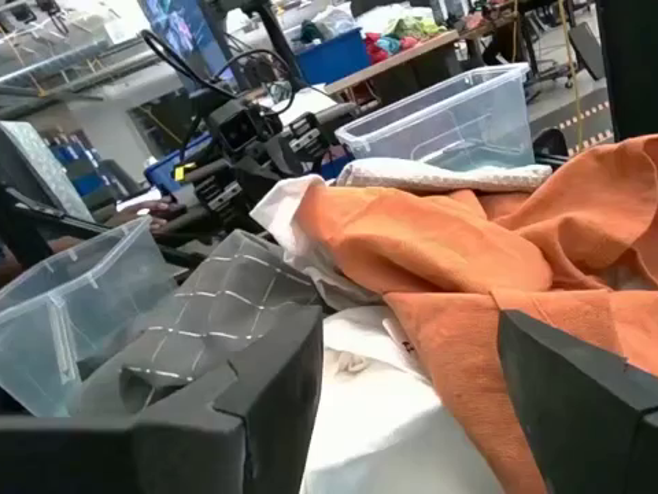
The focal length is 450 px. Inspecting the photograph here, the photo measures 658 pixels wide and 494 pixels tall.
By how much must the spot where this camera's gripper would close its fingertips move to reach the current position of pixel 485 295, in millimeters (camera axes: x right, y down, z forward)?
(45, 2, 73)

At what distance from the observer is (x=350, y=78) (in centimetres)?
271.5

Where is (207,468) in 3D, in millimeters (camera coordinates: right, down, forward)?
(-13, 23, 48)

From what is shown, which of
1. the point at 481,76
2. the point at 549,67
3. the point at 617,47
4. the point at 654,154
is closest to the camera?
the point at 654,154

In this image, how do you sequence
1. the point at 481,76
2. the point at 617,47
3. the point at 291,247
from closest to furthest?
the point at 291,247 → the point at 481,76 → the point at 617,47

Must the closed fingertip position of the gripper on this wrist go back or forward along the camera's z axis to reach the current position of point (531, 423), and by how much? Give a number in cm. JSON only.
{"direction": "back", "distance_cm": 2.3}

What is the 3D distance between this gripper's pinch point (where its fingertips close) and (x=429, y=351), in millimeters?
95

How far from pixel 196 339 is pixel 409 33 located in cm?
298.4

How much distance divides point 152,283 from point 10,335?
16.7 cm

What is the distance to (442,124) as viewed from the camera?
56.4 centimetres

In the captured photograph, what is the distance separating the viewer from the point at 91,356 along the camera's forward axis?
51.1 centimetres

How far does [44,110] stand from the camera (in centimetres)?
435.8

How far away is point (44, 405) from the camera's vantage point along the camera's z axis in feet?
1.624

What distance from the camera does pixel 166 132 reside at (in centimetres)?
457.3

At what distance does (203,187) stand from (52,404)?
0.944 feet

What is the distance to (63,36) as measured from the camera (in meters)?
4.266

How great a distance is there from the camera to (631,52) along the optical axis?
5.093ft

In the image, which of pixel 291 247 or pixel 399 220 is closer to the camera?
pixel 399 220

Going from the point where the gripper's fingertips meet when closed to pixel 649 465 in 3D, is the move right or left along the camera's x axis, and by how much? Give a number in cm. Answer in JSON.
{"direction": "right", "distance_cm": 2.0}

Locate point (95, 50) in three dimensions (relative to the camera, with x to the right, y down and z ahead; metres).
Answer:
(-2.199, -1.865, 4.402)

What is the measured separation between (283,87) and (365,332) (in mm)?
1267

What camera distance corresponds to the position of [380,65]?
106.15 inches

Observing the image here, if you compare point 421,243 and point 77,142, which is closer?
point 421,243

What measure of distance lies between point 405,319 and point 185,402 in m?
0.172

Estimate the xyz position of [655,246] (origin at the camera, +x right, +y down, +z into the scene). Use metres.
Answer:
(0.184, 0.000, 0.231)

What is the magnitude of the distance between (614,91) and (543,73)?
307.5cm

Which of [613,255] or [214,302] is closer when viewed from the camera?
[613,255]
